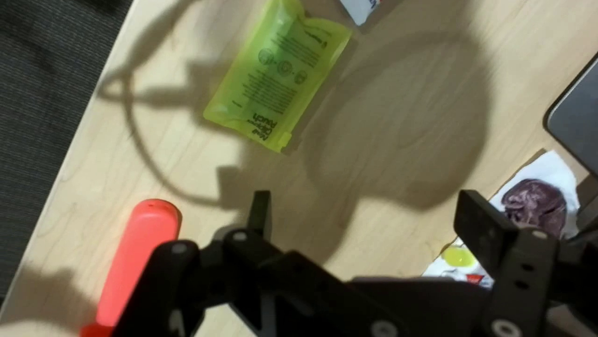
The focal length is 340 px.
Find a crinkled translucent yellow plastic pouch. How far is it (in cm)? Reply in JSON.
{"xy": [287, 57], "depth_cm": 21.9}
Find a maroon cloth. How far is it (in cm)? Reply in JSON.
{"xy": [534, 202], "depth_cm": 34.7}
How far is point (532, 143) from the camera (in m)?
0.337
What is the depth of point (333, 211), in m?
0.308
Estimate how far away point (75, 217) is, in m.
0.240
